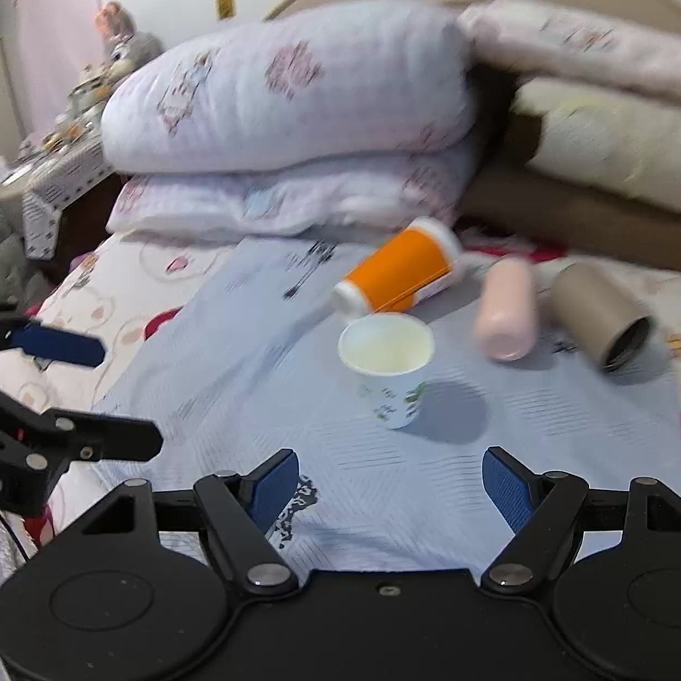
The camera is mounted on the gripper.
Estimate the orange cup at 401,276's real width, not how big it looks in the image. I need it in cm.
Approx. 7.2 centimeters.
How do the taupe cup at 599,312 and the orange cup at 401,276 compare, which is closer to the camera?
The taupe cup.
Can you tell how far the pink cup at 504,312 is from the camera, in cm?
Approx. 36.7 centimeters.
Tell me how far it is between the taupe cup at 599,312 and the orange cup at 401,276. I need it in cm.
Approx. 20.0 centimeters.
